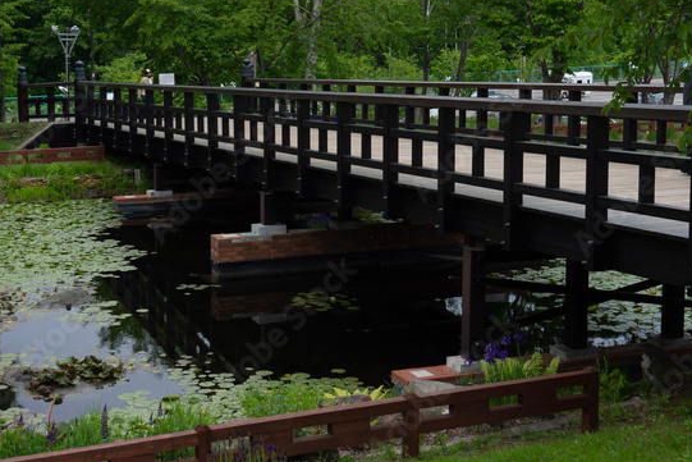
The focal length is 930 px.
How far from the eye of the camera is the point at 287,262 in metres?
16.3

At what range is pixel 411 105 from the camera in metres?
11.1

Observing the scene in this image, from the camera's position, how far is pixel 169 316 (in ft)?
45.3

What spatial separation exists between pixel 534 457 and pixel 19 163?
21.4 meters

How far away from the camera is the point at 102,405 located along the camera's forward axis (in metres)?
9.97

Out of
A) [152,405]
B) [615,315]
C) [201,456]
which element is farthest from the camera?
[615,315]

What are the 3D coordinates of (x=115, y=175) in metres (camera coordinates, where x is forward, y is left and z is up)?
(25.45, 6.32, 1.52)

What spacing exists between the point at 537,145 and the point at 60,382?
235 inches

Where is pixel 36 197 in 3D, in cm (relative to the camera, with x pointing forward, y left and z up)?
(2350, 784, 85)

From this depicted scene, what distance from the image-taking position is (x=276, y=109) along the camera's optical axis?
29308 millimetres

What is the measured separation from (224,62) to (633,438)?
935 inches

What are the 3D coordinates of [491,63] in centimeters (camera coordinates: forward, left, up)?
(3006, -476, 548)

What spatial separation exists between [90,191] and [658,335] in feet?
58.6

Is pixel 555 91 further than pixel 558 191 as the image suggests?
Yes

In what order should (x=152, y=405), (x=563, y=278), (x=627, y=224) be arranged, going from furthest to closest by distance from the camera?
(x=563, y=278) → (x=152, y=405) → (x=627, y=224)

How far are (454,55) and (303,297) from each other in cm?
1997

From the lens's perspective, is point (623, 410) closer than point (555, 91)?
Yes

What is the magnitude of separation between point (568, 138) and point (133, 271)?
354 inches

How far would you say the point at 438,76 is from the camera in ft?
125

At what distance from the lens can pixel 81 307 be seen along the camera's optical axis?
45.5 feet

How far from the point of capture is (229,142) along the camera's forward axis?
57.9 ft

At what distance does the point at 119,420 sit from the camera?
931cm

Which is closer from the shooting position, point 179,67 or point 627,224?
point 627,224
